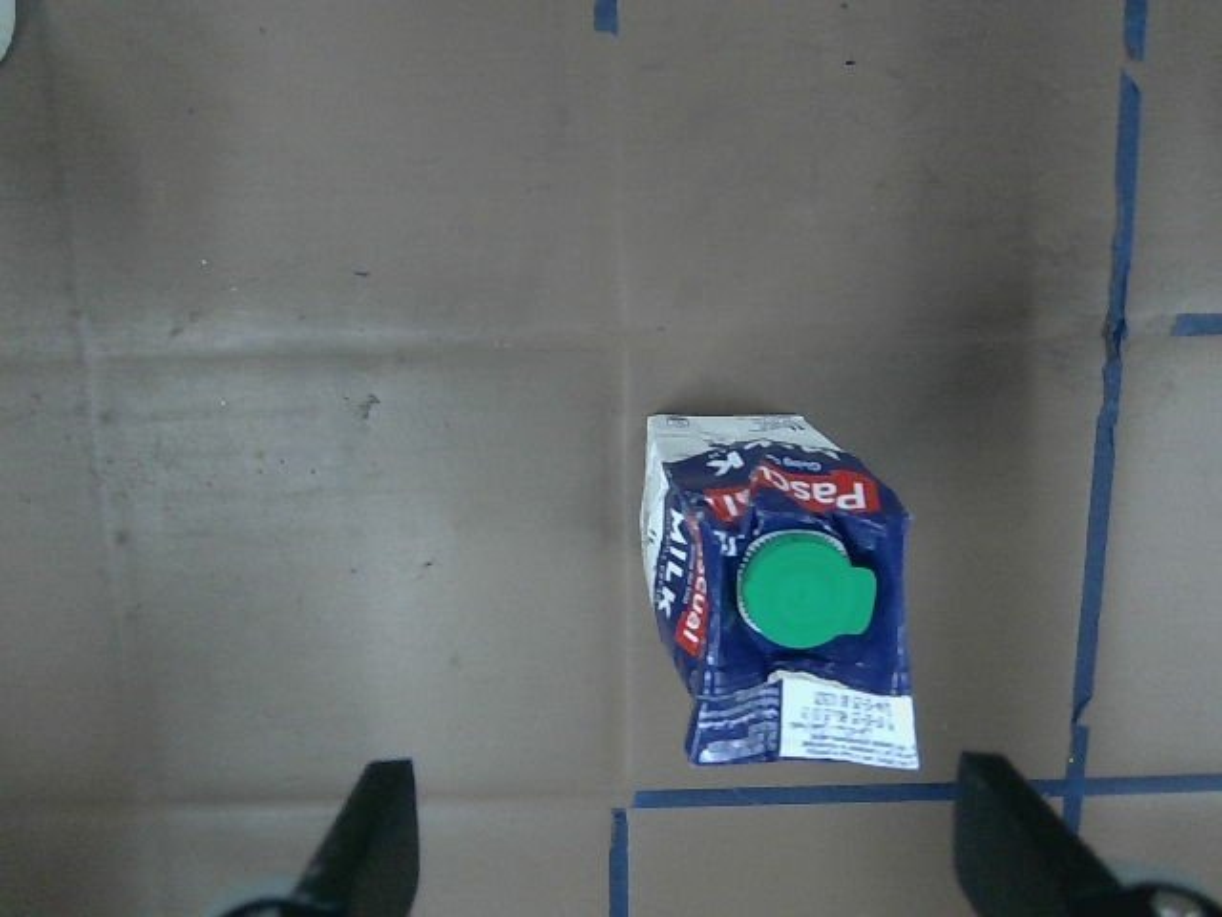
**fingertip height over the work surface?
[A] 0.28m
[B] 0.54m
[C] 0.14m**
[A]

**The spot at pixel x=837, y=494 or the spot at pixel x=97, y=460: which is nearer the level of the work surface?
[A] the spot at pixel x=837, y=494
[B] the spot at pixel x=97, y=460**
[B]

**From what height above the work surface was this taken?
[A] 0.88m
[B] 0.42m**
[B]

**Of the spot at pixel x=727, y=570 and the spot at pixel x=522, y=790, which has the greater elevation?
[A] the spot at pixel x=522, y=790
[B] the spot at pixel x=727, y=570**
[B]

